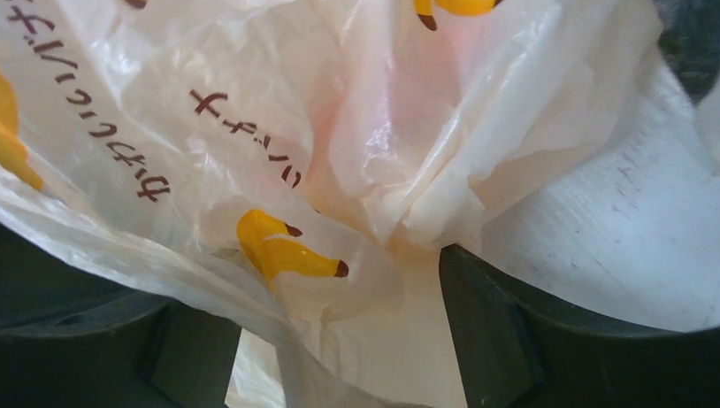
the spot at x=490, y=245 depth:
16 centimetres
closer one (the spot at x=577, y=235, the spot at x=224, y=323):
The spot at x=224, y=323
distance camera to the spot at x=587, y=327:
7 centimetres
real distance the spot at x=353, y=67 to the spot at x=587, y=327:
10 centimetres
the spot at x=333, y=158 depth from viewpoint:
14 centimetres
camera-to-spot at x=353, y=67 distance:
13 centimetres
